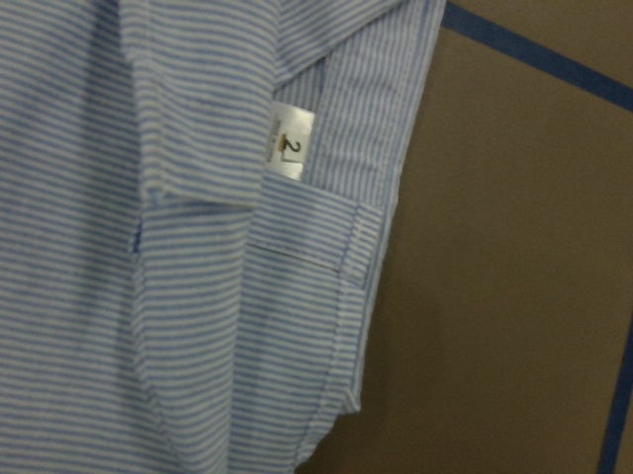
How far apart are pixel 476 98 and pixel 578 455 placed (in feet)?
0.513

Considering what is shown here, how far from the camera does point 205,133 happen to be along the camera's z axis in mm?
124

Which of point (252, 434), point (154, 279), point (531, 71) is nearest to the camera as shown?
point (154, 279)

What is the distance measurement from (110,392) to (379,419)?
3.62 inches

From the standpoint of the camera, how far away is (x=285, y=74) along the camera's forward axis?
0.155 m

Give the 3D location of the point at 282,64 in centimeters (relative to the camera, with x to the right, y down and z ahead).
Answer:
(-1.2, -5.8, 15.4)

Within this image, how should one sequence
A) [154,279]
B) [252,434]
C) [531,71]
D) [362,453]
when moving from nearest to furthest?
1. [154,279]
2. [252,434]
3. [362,453]
4. [531,71]

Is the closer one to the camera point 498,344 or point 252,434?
point 252,434

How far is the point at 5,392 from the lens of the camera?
127 mm

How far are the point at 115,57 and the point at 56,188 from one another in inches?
1.66

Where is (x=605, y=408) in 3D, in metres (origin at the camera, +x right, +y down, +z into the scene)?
(0.125, 0.075, 0.198)

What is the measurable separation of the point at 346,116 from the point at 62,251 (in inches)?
3.95

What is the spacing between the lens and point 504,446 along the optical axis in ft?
0.600

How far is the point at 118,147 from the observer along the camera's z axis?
0.447ft

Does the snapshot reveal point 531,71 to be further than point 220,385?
Yes

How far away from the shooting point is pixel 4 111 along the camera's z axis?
125 mm

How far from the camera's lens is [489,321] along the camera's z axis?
0.592 ft

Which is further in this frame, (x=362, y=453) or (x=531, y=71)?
(x=531, y=71)

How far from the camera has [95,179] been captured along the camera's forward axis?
135 millimetres

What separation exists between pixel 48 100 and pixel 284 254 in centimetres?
8.2

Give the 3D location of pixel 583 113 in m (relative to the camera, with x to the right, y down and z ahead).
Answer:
(0.112, -0.052, 0.194)

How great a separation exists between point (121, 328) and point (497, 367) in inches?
5.50

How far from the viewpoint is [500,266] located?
182mm
